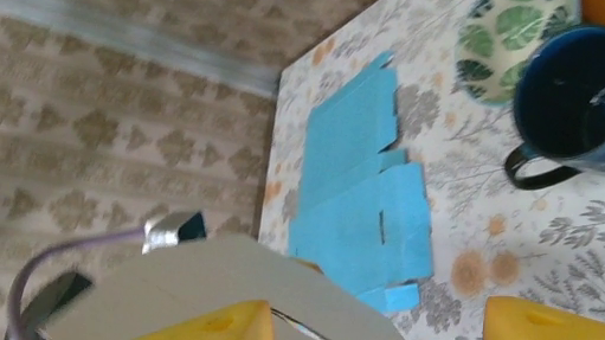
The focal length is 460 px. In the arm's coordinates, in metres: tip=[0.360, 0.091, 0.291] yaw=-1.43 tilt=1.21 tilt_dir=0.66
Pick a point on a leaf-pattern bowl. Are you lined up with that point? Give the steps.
Leaf-pattern bowl: pixel (531, 4)
Going straight down, the gripper lands: right of the picture
Offset right in the picture ≈ -0.075 m
Offset up in the picture ≈ 0.292 m
Picture right, in the arm's axes = (cos(yaw), sin(yaw)) = (cos(-1.43), sin(-1.43)) = (0.140, -0.990)
Picture up, in the arm's axes = (-sin(yaw), cos(yaw)) = (0.990, 0.140)
Move = offset right × picture right + offset up × picture up = -0.075 × (0.140, -0.990) + 0.292 × (0.990, 0.140) = (0.279, 0.115) m
Goal = tip + move = (0.360, 0.091) + (0.279, 0.115) = (0.639, 0.206) m
Distance to move = √(0.279² + 0.115²) = 0.302 m
Lined up (within 0.02 m)? 0.302 ≥ 0.02, so no
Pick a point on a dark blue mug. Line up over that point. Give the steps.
Dark blue mug: pixel (599, 108)
Going straight down, the gripper lands: right of the picture
Offset right in the picture ≈ -0.052 m
Offset up in the picture ≈ 0.176 m
Picture right, in the arm's axes = (cos(yaw), sin(yaw)) = (cos(-1.43), sin(-1.43)) = (0.140, -0.990)
Picture up, in the arm's axes = (-sin(yaw), cos(yaw)) = (0.990, 0.140)
Move = offset right × picture right + offset up × picture up = -0.052 × (0.140, -0.990) + 0.176 × (0.990, 0.140) = (0.167, 0.076) m
Goal = tip + move = (0.360, 0.091) + (0.167, 0.076) = (0.527, 0.167) m
Distance to move = √(0.167² + 0.076²) = 0.183 m
Lined up before moving (within 0.02 m)? 0.183 ≥ 0.02, so no
